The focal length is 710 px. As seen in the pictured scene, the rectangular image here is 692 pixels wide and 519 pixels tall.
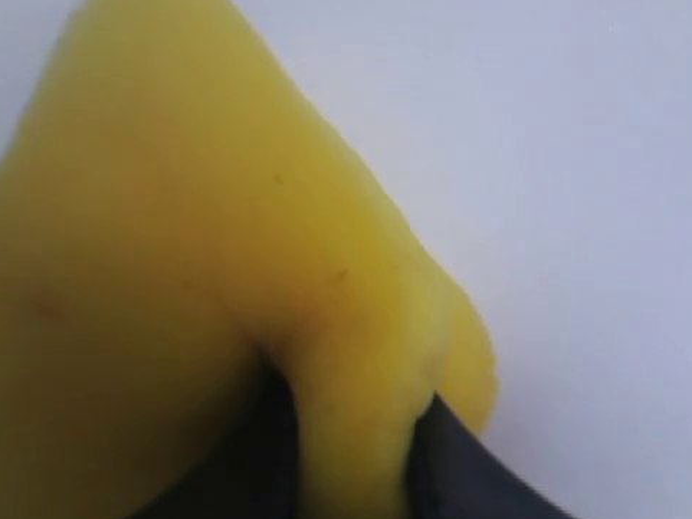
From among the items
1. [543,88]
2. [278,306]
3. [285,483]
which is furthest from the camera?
[543,88]

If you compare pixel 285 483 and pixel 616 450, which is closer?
pixel 285 483

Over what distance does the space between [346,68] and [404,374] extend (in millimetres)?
78

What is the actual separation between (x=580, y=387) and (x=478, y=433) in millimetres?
22

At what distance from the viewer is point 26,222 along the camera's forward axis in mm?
131

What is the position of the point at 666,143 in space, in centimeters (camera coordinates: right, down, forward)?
(6.4, -2.3, 14.3)

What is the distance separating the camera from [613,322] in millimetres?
141

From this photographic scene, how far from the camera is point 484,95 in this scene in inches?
5.86

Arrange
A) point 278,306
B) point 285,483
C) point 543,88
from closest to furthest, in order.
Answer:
point 285,483 → point 278,306 → point 543,88

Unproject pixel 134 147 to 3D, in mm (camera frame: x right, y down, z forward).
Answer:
(-38, -20, 129)

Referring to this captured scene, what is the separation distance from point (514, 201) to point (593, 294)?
24mm

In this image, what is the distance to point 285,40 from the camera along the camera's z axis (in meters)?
0.157

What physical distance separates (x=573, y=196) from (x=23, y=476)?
0.119 m

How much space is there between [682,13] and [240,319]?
0.107 metres

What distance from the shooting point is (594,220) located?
143mm

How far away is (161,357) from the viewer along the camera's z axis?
0.130m

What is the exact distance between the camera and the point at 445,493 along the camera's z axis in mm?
82

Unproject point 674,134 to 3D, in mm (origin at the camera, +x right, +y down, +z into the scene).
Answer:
(65, -25, 143)

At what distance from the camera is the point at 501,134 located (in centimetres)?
14.8

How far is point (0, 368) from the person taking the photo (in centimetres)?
13.1

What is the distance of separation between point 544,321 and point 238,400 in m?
0.063

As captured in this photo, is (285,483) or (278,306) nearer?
(285,483)

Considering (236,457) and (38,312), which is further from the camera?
(38,312)
